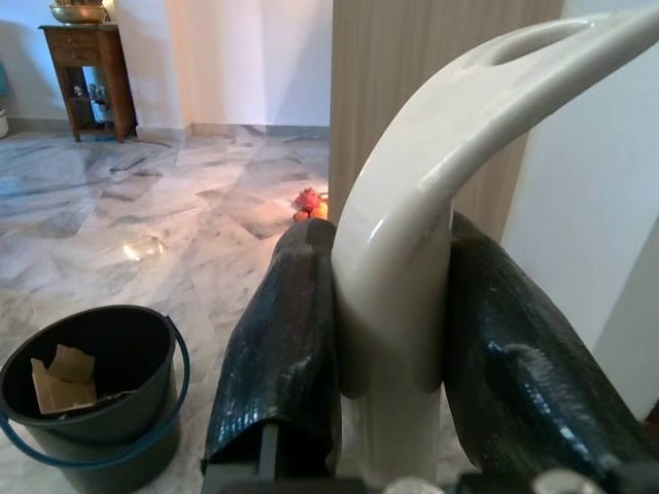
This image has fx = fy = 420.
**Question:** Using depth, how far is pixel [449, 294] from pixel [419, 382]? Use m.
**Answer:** 0.017 metres

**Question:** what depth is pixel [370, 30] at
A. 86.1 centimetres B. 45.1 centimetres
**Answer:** A. 86.1 centimetres

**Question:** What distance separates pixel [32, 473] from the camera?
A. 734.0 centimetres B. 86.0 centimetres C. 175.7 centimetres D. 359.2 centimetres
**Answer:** B. 86.0 centimetres

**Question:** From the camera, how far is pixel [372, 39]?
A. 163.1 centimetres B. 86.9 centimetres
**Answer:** B. 86.9 centimetres

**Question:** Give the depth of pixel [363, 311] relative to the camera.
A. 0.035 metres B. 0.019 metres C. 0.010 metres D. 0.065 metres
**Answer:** D. 0.065 metres

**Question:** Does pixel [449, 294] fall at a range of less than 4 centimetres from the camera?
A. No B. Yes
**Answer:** A. No

